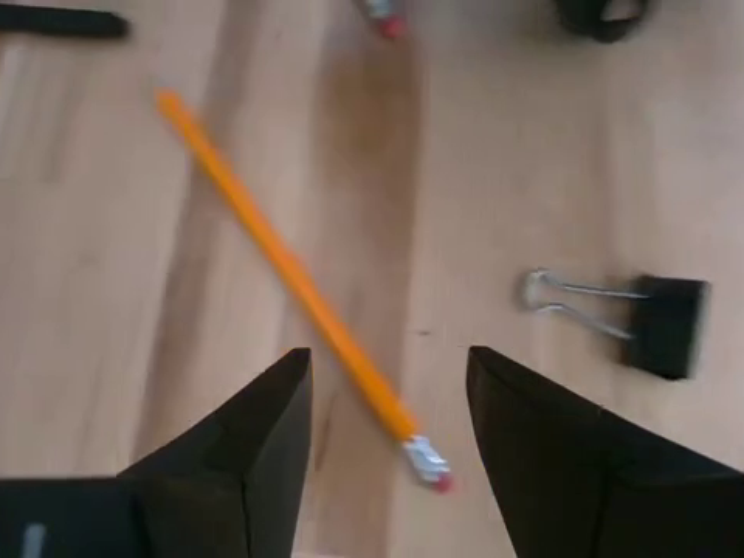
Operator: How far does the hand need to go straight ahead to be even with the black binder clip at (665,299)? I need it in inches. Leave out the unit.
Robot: 2
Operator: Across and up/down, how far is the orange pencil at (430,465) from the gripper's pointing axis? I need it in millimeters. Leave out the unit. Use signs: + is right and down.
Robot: [+16, +57]
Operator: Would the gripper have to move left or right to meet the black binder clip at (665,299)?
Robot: right
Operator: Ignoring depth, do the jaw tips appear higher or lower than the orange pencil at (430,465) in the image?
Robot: higher
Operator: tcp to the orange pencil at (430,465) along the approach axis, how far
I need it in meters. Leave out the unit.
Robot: 0.03
